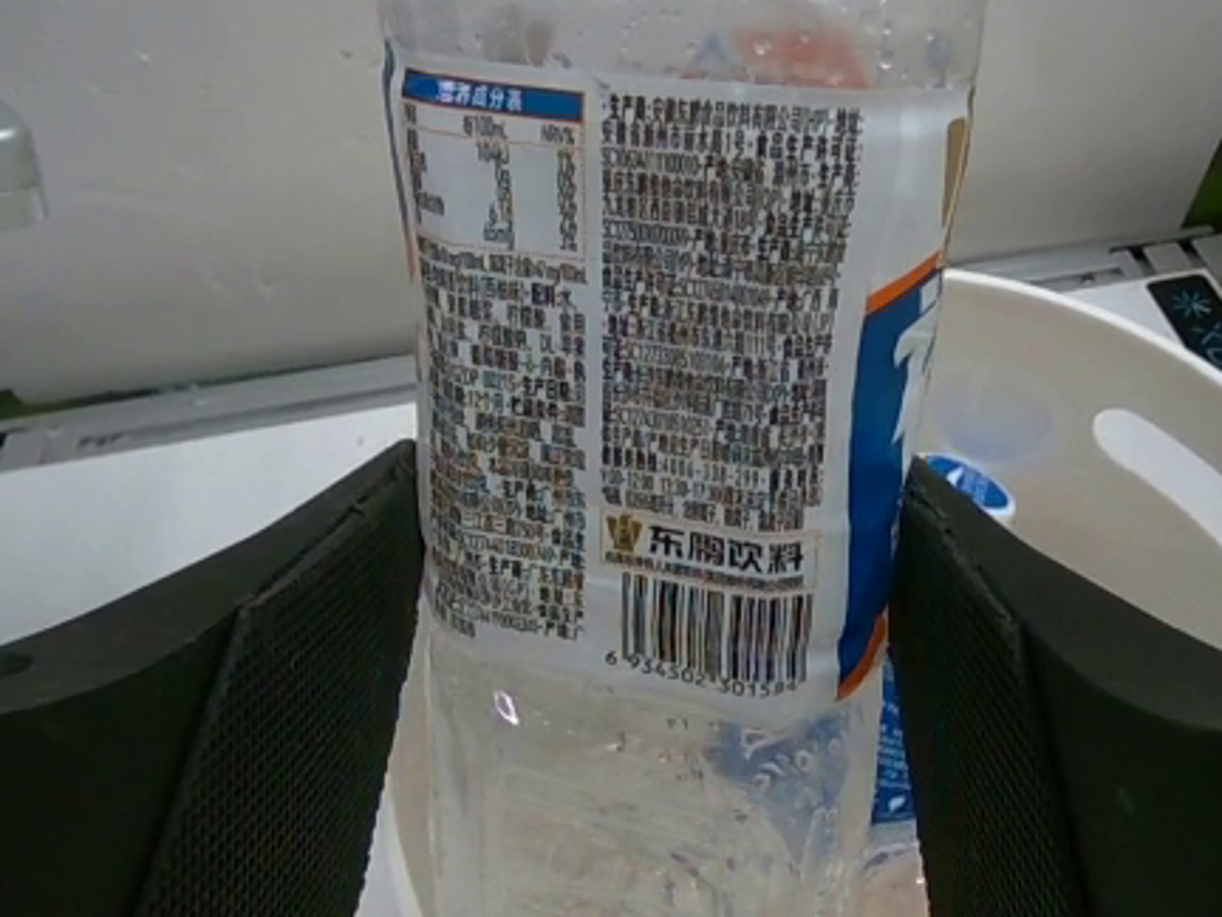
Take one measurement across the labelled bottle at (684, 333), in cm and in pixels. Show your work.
True size ≈ 5.3 cm
Opposite edges: (422, 333), (932, 333)
Size in the image = 932 - 422 = 510 px
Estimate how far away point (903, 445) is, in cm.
11.9
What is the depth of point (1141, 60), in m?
0.578
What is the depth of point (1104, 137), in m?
0.618
